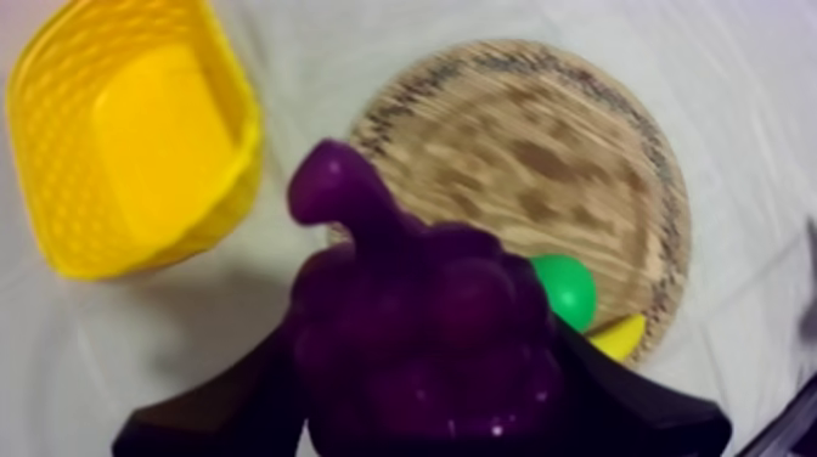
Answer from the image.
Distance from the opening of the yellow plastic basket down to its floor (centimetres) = 11
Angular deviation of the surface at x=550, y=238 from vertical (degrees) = 90
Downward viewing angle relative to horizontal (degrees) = 82
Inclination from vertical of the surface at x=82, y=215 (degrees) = 12
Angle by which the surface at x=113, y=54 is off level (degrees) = 81
